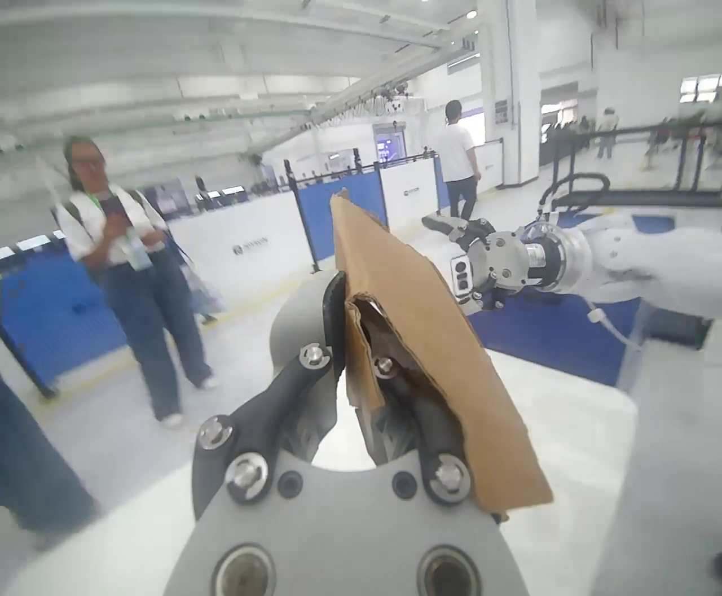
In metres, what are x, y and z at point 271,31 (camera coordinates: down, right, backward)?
(-4.216, -1.257, -4.004)

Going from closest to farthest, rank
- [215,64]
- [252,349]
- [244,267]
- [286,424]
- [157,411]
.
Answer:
[286,424], [157,411], [252,349], [244,267], [215,64]

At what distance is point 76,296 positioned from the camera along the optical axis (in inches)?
92.80

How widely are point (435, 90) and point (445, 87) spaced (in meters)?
0.236

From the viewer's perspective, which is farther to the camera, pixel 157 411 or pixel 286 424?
pixel 157 411

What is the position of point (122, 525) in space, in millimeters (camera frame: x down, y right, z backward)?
(403, -404, -432)

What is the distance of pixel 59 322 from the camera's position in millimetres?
2323

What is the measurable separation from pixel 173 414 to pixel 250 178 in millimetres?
4821

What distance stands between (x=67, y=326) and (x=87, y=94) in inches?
144.63

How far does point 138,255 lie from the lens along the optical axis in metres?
1.395

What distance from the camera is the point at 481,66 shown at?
4646mm

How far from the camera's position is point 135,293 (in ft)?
4.718

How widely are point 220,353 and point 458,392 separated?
2.709 m

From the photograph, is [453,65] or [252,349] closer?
[252,349]

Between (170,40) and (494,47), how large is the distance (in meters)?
5.204

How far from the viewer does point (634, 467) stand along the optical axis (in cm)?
35.3

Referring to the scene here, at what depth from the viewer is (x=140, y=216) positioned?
1.402 m

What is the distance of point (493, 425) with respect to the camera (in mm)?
71

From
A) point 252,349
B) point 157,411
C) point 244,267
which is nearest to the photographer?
point 157,411

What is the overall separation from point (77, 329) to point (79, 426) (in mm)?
984

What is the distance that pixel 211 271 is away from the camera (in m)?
2.939

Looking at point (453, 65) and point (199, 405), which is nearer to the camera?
point (199, 405)

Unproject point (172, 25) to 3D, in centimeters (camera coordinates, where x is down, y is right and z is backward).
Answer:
(-371.9, -243.8, -331.7)
